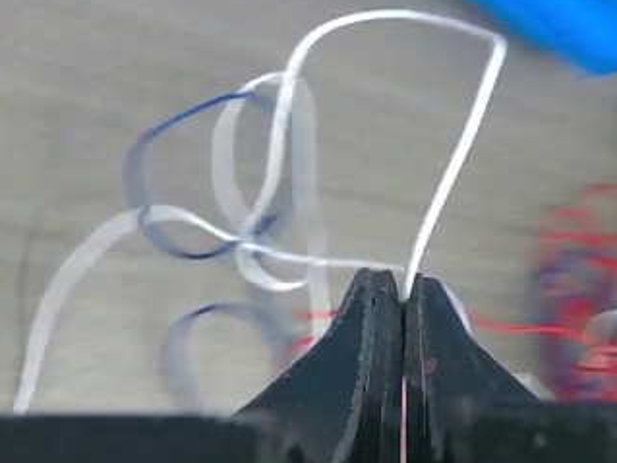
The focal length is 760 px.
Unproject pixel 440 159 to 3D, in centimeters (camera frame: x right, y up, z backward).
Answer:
(7.0, 3.8, -39.5)

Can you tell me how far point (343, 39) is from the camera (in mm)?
368

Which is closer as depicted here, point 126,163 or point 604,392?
point 126,163

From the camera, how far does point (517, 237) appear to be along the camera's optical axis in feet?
1.384

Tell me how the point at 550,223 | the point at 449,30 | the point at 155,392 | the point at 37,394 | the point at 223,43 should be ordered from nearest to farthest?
the point at 37,394
the point at 155,392
the point at 223,43
the point at 449,30
the point at 550,223

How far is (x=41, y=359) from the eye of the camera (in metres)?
0.294

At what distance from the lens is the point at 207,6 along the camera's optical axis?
13.12 inches

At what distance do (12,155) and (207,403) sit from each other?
0.405 feet

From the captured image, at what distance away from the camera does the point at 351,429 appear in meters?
0.075

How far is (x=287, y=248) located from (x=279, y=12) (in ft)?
0.356

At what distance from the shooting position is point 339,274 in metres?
0.361

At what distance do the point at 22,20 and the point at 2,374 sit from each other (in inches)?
5.09

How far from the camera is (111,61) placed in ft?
1.022

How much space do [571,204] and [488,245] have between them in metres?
0.075

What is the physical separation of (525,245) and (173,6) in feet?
0.753

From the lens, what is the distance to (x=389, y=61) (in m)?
0.382

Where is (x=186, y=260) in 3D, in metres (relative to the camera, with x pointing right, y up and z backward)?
(-0.049, -0.012, -0.324)

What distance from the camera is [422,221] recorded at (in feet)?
1.272

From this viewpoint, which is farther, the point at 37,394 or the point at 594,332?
the point at 594,332

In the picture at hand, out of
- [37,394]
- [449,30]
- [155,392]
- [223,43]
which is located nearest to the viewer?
[37,394]

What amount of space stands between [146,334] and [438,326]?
22.1 cm

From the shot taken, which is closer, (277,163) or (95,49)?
(95,49)

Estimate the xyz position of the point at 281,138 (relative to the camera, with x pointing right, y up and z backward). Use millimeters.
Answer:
(-11, 42, -349)
